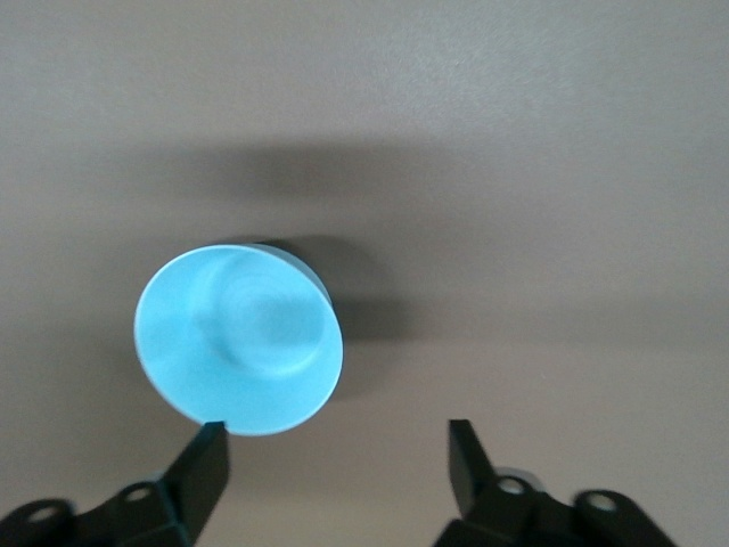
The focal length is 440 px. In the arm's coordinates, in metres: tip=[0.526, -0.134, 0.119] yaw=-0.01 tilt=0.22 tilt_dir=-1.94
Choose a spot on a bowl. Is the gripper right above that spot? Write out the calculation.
Bowl: at (239, 339)
Going straight down, the gripper lands at: (364, 299)
Gap right in the picture ≈ -0.087 m
Gap up in the picture ≈ -0.029 m
Picture right, in the arm's axes = (cos(yaw), sin(yaw)) = (cos(-0.01), sin(-0.01)) = (1.000, -0.010)
Picture up, in the arm's axes = (-sin(yaw), cos(yaw)) = (0.010, 1.000)
Move = gap right × picture right + gap up × picture up = -0.087 × (1.000, -0.010) + (-0.029) × (0.010, 1.000) = (-0.087, -0.028) m
Target = tip + move = (0.526, -0.134) + (-0.087, -0.028) = (0.439, -0.162) m
Length of the move = √((-0.087)² + (-0.028)²) = 0.091 m
Lined up (within 0.02 m)? 0.091 ≥ 0.02, so no
